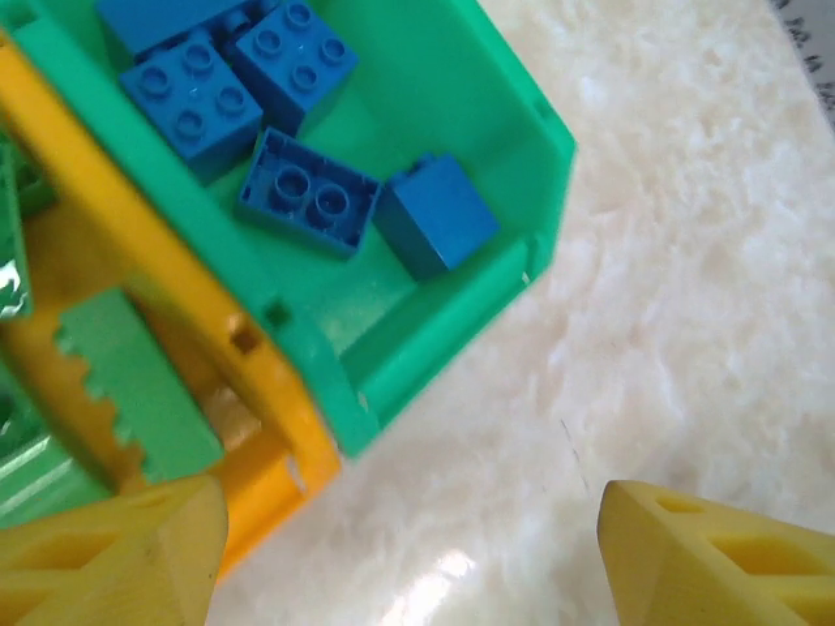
1. Determine the lateral and vertical displacement of the end effector required to align it with the blue lego seen at (x=433, y=218) in the gripper's own frame. (Unit: mm)
8 millimetres to the right / 19 millimetres up
2. With 200 millimetres more along my pointing direction, would I still be short of the blue lego seen at (x=433, y=218)? Return a boolean.
false
